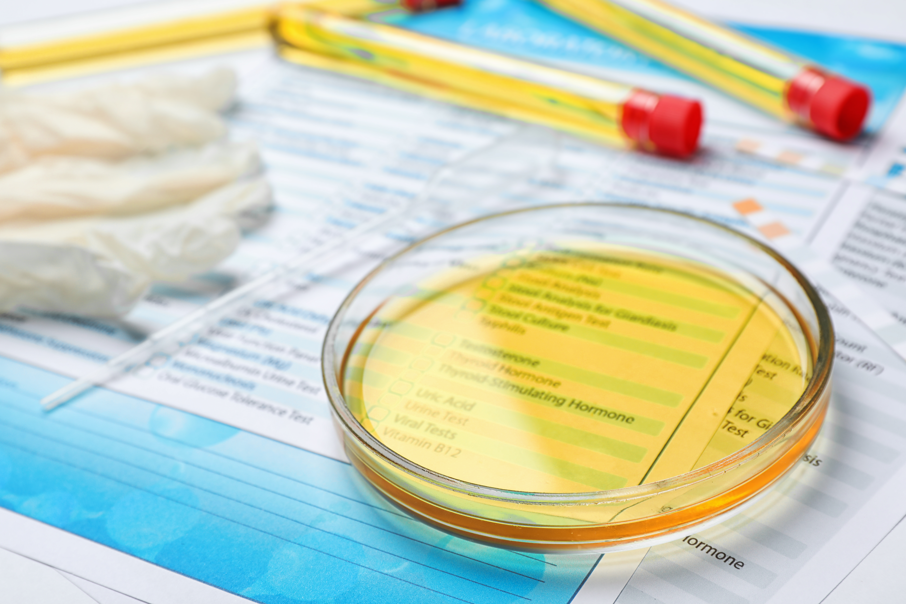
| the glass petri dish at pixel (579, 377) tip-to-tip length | 8.9 centimeters |
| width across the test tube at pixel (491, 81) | 1.4 centimeters |
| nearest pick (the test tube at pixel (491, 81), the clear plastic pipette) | The clear plastic pipette |
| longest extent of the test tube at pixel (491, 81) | 11.2 centimeters |
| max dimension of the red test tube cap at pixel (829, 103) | 1.9 centimeters |
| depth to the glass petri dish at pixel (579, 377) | 20.8 centimeters |
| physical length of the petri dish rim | 8.1 centimeters |
